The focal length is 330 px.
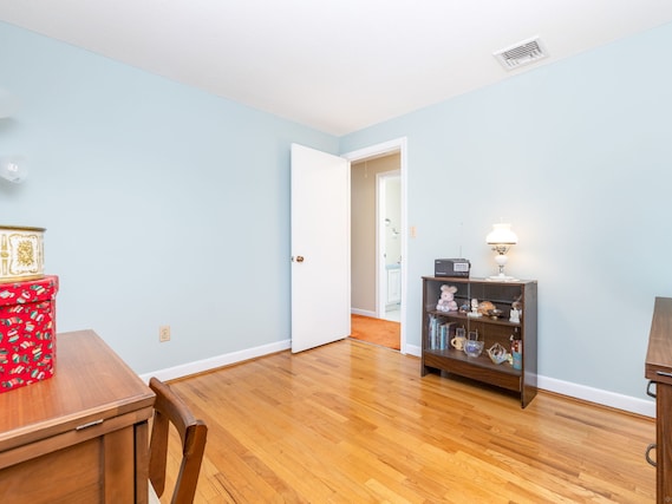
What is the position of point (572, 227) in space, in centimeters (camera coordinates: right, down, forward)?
(162, -17, 216)

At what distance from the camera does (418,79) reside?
8.20 ft

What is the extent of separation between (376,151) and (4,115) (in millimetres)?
2728

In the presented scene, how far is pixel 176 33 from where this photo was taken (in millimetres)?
2045

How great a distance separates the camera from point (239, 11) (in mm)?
1830

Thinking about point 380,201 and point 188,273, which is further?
point 380,201

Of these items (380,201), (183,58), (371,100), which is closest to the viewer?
(183,58)

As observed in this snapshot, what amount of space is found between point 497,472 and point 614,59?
8.24ft

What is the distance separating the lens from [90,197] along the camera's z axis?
7.37 ft

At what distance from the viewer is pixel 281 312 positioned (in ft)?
10.8

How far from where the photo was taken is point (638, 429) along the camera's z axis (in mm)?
1780

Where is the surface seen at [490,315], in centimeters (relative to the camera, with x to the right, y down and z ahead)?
(117, 48, 240)

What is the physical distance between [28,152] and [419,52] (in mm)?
2506

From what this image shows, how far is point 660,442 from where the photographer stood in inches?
28.8

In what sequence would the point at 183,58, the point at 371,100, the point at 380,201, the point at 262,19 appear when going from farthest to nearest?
the point at 380,201 > the point at 371,100 > the point at 183,58 > the point at 262,19

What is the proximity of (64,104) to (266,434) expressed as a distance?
2392 mm

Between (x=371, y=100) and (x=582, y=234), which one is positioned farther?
(x=371, y=100)

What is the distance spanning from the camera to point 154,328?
251 centimetres

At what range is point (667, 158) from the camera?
1.83 metres

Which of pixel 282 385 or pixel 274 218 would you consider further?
pixel 274 218

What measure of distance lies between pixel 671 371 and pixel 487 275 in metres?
1.92

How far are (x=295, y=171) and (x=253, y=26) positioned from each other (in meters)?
1.33

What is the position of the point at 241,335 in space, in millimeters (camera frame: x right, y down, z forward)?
(-846, 759, 2989)
